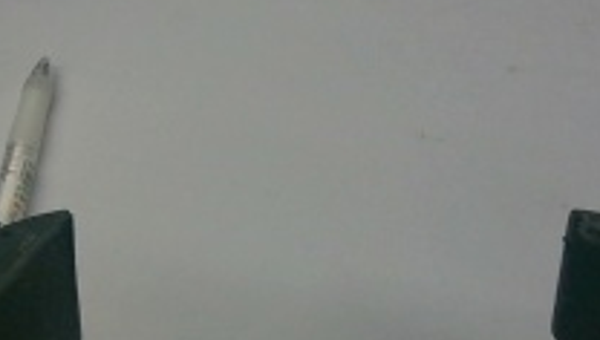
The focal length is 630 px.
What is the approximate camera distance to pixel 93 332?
17.8 centimetres

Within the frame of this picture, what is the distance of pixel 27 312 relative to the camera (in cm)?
7.6

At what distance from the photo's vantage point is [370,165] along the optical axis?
0.219 metres

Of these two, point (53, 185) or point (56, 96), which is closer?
point (53, 185)

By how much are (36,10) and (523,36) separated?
0.714ft

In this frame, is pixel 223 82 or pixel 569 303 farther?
pixel 223 82

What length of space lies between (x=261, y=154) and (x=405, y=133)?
0.171 ft

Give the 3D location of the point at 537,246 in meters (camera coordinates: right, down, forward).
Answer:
(0.072, 0.024, 0.196)

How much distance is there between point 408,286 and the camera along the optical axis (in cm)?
18.7

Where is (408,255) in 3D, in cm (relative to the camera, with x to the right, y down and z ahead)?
(3.3, 2.6, 19.4)

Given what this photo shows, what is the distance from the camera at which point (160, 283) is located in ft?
0.620

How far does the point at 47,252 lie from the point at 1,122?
181 mm

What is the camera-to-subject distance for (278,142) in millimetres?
228

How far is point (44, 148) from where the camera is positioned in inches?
9.04

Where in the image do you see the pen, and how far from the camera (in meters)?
[21,148], 0.218 meters

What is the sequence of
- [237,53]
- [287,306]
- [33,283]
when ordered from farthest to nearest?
[237,53]
[287,306]
[33,283]

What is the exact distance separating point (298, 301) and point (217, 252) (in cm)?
3.1

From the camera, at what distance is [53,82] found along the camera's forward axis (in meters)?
0.254
